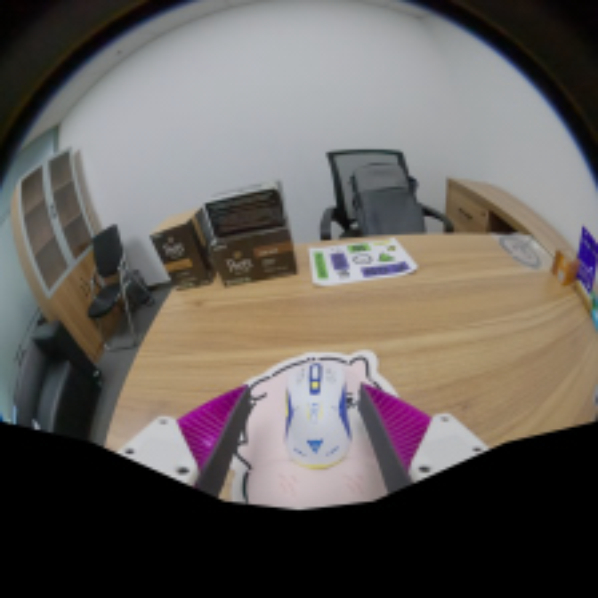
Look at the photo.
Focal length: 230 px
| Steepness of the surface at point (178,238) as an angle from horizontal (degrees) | 89° |
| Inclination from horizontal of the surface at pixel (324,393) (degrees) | 14° |
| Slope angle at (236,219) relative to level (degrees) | 85° |
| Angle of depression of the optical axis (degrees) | 39° |
